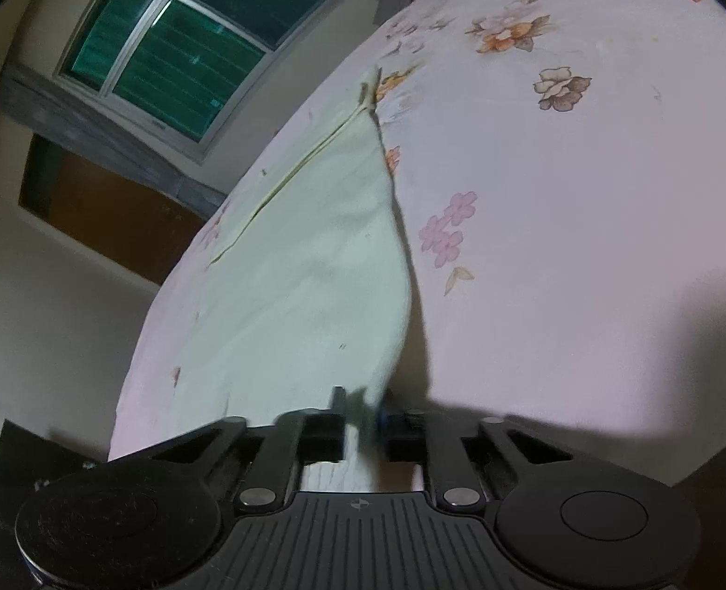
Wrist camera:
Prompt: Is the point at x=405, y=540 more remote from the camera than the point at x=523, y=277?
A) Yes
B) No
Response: B

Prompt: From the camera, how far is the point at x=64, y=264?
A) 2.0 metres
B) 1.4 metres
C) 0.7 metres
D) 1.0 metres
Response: A

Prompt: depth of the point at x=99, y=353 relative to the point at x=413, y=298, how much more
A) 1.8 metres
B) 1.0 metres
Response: A

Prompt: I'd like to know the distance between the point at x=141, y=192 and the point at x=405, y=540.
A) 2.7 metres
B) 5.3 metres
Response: A

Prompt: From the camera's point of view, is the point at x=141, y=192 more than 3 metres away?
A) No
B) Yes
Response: A

